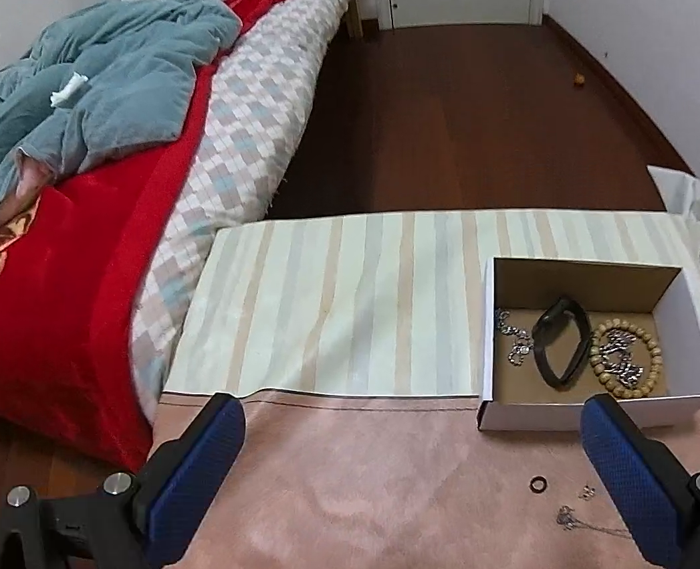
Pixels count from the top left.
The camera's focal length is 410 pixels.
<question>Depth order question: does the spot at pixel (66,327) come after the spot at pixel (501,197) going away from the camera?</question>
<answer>Nope</answer>
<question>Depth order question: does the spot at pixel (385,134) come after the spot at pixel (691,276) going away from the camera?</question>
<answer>Yep</answer>
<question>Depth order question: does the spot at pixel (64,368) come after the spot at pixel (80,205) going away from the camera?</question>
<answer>Nope</answer>
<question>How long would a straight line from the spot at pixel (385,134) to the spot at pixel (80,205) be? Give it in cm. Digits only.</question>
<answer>103.2</answer>
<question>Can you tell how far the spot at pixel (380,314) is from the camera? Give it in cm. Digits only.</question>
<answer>37.1</answer>
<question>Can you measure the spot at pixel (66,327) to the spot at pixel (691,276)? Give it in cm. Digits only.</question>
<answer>67.9</answer>
